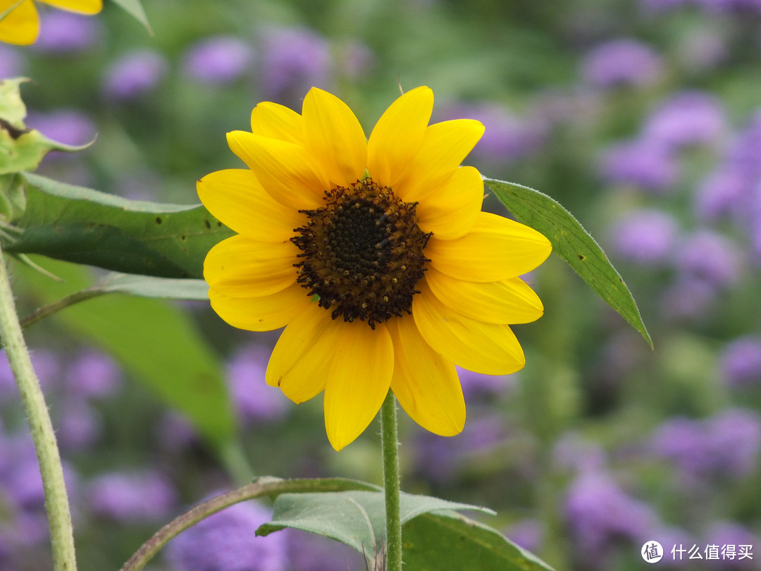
what length is the yellow petal seen at [356, 381]
Roughly is fine. -> around 31 mm
I'm about to grab the sunflower disc florets seen at [361, 254]. How wide is it? Roughly is fine. -> around 33 mm
How far should the jaws open to grab the yellow petal seen at [356, 381]? Roughly is fine. -> around 14 mm
